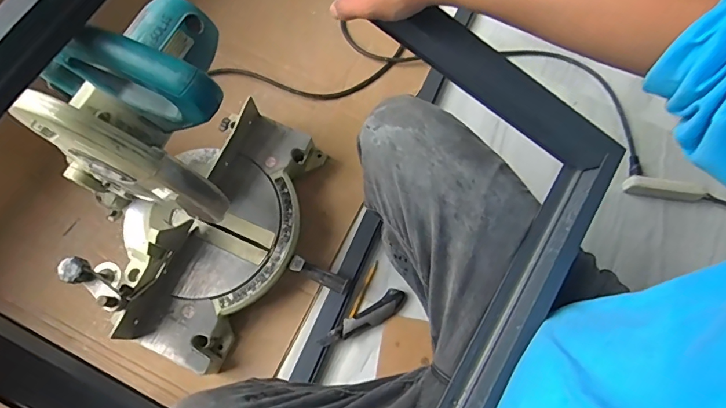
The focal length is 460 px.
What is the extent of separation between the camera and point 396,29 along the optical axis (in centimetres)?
46.6

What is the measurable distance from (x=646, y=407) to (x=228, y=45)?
0.96 m

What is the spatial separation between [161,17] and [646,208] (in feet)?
2.98

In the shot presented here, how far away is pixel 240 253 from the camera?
80.3cm

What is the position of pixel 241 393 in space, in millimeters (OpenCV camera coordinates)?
(-129, 202, 488)

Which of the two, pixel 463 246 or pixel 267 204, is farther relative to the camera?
pixel 267 204

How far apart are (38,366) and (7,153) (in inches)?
27.89

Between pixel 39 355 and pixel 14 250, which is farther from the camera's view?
pixel 14 250

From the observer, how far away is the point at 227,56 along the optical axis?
99.3 centimetres

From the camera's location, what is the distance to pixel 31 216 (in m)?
0.88

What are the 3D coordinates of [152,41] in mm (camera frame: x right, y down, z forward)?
(-254, -195, 544)

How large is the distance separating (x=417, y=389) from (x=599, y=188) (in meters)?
0.29

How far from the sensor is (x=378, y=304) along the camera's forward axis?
2.778ft

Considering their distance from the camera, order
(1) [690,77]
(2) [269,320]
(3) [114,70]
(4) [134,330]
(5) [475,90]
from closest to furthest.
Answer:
(1) [690,77] → (3) [114,70] → (5) [475,90] → (4) [134,330] → (2) [269,320]

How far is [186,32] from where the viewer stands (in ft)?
1.84

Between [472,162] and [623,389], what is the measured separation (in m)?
0.25

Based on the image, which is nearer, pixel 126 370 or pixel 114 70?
pixel 114 70

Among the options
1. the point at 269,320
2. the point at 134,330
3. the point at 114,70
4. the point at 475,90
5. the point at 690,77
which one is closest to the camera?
the point at 690,77

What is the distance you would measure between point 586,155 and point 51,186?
36.89 inches

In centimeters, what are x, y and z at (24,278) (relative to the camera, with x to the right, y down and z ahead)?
(-63.9, 14.0, 85.7)

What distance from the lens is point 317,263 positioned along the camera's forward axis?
868 mm

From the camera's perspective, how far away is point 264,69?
3.276ft

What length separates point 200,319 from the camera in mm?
772
